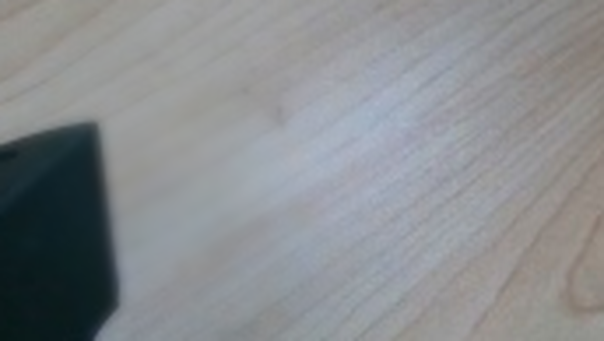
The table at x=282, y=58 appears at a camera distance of 15.3 cm.
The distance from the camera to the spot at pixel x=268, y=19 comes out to 15.8 cm.
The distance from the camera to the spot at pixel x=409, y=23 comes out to 16.3 cm.
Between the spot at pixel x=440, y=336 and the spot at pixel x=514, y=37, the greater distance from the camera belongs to the spot at pixel x=514, y=37.
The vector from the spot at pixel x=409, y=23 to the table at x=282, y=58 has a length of 3.0 cm.
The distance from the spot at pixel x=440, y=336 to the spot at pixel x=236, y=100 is 5.7 cm.
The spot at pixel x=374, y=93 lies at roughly 15.0 cm from the camera.
